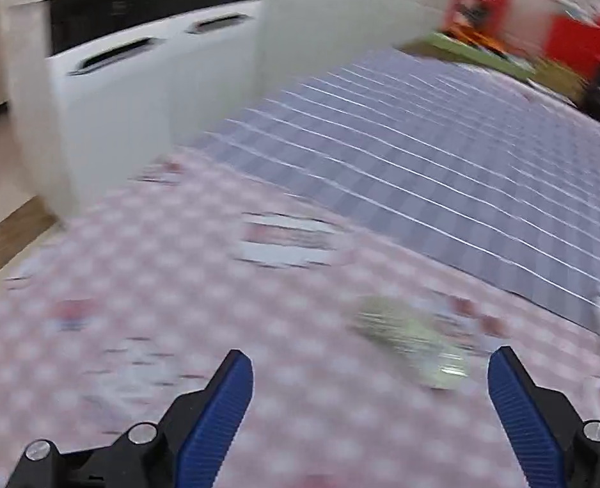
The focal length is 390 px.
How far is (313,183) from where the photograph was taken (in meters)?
0.364

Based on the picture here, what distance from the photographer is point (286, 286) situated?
0.890 ft

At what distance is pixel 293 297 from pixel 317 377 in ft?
0.202

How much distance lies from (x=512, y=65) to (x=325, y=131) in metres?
0.680

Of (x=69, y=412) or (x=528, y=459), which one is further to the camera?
(x=69, y=412)

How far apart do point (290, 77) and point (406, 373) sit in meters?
1.471

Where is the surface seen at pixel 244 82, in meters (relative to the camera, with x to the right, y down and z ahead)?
(-0.242, -0.646, 1.506)

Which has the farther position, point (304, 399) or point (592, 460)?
point (304, 399)

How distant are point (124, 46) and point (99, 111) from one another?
0.625 ft

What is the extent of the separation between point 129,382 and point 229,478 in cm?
8.0

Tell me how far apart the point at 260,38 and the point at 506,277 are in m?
1.463

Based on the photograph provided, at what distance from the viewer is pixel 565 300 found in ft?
0.912

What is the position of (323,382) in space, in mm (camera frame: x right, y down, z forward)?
(12, 80, 220)

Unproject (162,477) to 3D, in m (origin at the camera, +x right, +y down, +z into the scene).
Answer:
(-0.030, 0.047, 0.067)

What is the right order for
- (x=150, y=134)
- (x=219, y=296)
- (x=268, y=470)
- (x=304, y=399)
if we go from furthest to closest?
(x=150, y=134) > (x=219, y=296) > (x=304, y=399) > (x=268, y=470)

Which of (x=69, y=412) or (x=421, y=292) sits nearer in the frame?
(x=69, y=412)

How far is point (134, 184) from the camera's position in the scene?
338 mm

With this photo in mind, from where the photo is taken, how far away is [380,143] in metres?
0.436

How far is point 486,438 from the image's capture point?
0.193 m

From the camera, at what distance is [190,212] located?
1.048 feet

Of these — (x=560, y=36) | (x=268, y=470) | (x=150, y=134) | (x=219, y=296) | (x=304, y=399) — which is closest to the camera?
(x=268, y=470)

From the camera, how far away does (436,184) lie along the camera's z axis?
15.17 inches

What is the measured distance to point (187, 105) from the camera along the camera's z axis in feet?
4.243
